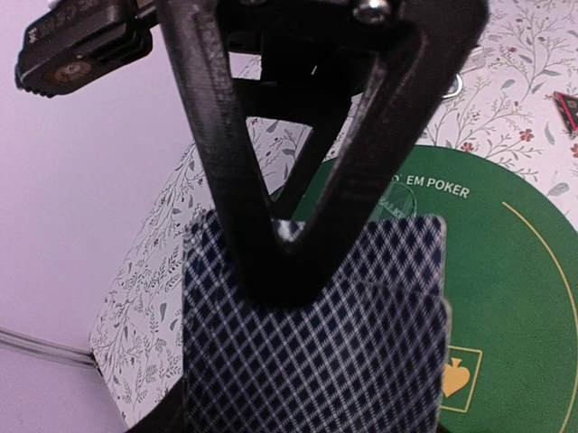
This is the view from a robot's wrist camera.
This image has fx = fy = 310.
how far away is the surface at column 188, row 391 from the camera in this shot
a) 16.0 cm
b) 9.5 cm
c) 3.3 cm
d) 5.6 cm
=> d) 5.6 cm
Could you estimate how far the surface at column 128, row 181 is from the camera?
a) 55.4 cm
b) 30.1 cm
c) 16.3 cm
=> a) 55.4 cm
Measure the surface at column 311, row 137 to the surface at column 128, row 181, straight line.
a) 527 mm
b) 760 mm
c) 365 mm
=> a) 527 mm
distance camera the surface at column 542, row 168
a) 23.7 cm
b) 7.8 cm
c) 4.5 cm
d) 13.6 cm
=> a) 23.7 cm
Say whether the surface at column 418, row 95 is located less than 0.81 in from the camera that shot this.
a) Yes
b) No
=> b) No
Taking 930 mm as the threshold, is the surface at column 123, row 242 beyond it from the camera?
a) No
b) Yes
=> a) No
